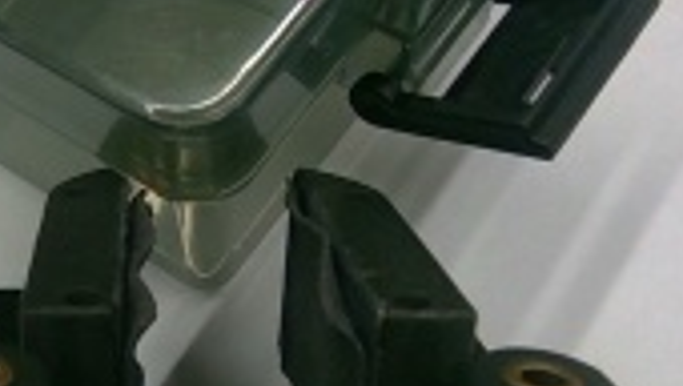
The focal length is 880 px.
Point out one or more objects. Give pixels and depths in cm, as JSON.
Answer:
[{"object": "black latch", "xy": [516, 50], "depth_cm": 11.2}]

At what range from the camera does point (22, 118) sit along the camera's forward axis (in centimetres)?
9.9

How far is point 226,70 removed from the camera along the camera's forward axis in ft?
0.283

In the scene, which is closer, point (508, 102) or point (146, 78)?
point (146, 78)

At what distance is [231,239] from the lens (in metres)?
0.103

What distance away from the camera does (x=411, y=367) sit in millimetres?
79

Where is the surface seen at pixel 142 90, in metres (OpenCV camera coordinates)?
(-0.019, -0.010, 0.083)

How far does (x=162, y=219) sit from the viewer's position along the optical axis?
0.095 meters

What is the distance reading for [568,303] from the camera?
0.127 m

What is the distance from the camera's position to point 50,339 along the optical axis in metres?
0.071

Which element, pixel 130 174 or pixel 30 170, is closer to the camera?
pixel 130 174

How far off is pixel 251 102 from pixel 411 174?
5.3 cm

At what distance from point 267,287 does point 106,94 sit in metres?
0.046

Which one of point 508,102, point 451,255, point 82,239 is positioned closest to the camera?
point 82,239

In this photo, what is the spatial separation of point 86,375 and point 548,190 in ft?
0.273

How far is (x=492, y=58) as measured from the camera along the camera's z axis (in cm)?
11.1

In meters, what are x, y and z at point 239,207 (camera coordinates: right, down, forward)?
(-0.012, 0.002, 0.099)
